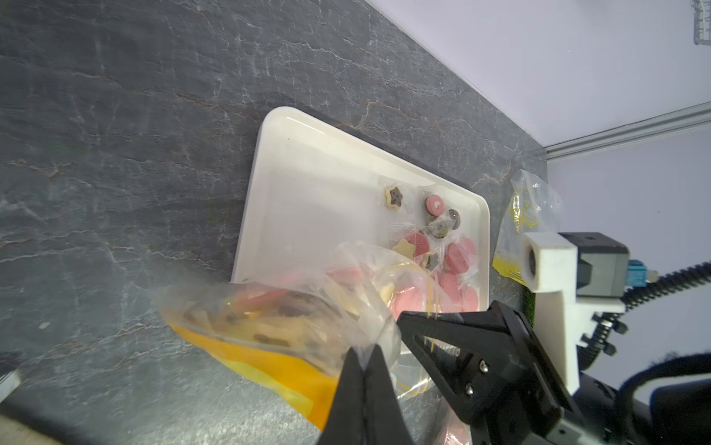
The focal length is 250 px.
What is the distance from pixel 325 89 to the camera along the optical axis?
0.294m

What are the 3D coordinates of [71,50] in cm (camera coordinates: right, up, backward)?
(-20.3, 11.2, -17.7)

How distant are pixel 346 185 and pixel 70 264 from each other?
22.9cm

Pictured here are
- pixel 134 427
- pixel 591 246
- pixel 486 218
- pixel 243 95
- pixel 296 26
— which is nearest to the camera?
pixel 591 246

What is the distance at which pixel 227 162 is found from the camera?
0.228 m

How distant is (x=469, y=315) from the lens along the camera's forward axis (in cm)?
17.4

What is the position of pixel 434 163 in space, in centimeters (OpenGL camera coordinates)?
(12.2, 8.4, -40.0)

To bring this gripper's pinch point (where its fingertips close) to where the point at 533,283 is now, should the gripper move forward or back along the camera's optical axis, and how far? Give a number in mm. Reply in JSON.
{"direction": "forward", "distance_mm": 56}

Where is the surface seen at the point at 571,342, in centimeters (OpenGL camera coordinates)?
(12.4, -6.7, -14.5)

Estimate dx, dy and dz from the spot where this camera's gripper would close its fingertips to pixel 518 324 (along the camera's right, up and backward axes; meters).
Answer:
(0.108, -0.016, -0.074)

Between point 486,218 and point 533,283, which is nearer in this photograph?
point 533,283

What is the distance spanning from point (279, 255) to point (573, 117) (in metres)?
0.717

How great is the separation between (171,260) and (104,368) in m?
0.076

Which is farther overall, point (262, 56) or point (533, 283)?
point (262, 56)

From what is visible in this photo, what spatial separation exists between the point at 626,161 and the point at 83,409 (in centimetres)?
96.7

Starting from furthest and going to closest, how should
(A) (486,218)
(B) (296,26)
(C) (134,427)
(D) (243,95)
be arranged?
(A) (486,218) > (B) (296,26) > (D) (243,95) > (C) (134,427)

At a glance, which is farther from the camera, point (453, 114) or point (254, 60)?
point (453, 114)

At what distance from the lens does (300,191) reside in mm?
260

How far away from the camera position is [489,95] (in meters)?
0.530

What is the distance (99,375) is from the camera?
17.2cm

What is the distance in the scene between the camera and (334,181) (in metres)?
0.285

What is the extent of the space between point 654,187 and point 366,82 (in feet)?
2.302

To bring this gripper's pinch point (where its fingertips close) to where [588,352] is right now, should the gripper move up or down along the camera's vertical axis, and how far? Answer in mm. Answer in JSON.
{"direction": "down", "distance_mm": 25}

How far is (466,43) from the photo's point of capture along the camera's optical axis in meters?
0.421

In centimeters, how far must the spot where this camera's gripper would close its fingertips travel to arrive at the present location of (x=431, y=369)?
10.4

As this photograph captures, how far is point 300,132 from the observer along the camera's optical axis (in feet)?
0.839

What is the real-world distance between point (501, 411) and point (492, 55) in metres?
0.498
